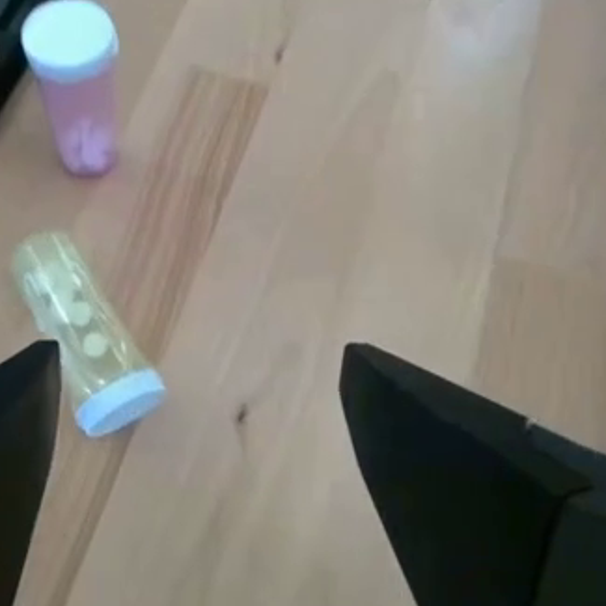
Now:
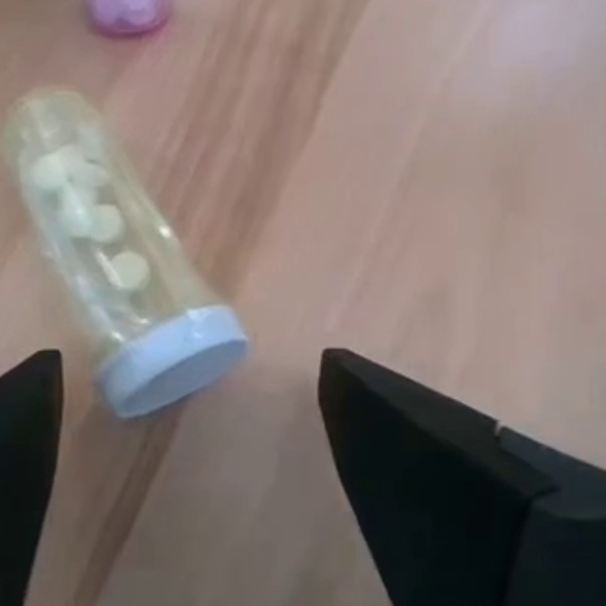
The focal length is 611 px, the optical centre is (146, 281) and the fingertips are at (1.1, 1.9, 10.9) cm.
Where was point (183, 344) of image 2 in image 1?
[127, 393]
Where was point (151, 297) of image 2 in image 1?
[107, 364]
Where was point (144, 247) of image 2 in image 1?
[104, 329]
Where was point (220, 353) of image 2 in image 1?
[150, 397]
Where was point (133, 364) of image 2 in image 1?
[96, 406]
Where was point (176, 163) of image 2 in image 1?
[123, 268]
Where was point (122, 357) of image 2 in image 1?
[89, 402]
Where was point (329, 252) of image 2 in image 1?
[219, 327]
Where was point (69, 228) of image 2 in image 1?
[55, 318]
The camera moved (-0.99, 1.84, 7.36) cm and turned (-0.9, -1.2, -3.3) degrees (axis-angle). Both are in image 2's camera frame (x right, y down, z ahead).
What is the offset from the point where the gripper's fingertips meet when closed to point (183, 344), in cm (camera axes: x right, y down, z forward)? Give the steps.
Same point in image 1: (127, 393)
Lens distortion: small
Corrected for the turn = (127, 393) rotated by (0.9, 1.2, 3.3) degrees = (134, 382)
Shift in x = 134 - 183 = -49 px
Pixels from centre = 134 - 146 = -12 px
Depth = (focal length * move right - pixels from centre * move ahead) / shift = (611 * (-0.99) - (-12) * 7.36) / (-49) = (-604.89 - (-88.32)) / (-49) = -516.57 / (-49) = 10.5 cm
Right of the camera = (x - centre x) * depth / focal length = (183 - 146) * 10.5 / 611 = 0.6 cm
Down from the camera = (y - centre y) * depth / focal length = (344 - 281) * 10.5 / 611 = 1.1 cm
Offset = (right, down, depth) - fingertips = (0.6, 1.1, 10.5) - (1.1, 1.9, 10.9) = (-0.5, -0.8, -0.4) cm
Would closing now pinch that exact spot? yes
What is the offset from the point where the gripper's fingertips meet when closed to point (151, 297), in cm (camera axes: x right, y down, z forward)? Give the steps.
Same point in image 1: (107, 364)
Lens distortion: small
Corrected for the turn = (107, 364) rotated by (0.9, 1.2, 3.3) degrees = (115, 352)
Shift in y = 352 - 297 = 55 px
Pixels from centre = 352 - 281 = 71 px
Depth = (focal length * move down - pixels from centre * move ahead) / shift = (611 * 1.84 - 71 * 7.36) / 55 = (1124.24 - 522.56) / 55 = 601.68 / 55 = 10.9 cm
Right of the camera = (x - centre x) * depth / focal length = (151 - 146) * 10.9 / 611 = 0.1 cm
Down from the camera = (y - centre y) * depth / focal length = (297 - 281) * 10.9 / 611 = 0.3 cm
Offset = (right, down, depth) - fingertips = (0.1, 0.3, 10.9) - (1.1, 1.9, 10.9) = (-1.0, -1.6, 0.0) cm
Would closing now pinch that exact spot? maybe
